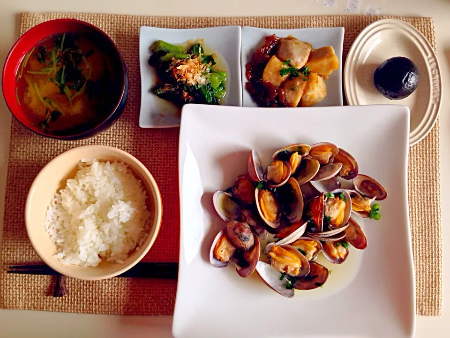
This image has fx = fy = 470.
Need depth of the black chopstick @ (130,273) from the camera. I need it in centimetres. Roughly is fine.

43 cm

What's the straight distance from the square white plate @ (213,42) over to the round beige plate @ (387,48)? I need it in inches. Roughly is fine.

7 in

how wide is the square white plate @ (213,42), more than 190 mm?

no

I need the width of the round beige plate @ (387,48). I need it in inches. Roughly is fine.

4 in

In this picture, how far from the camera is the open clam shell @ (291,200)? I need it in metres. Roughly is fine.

0.42 m

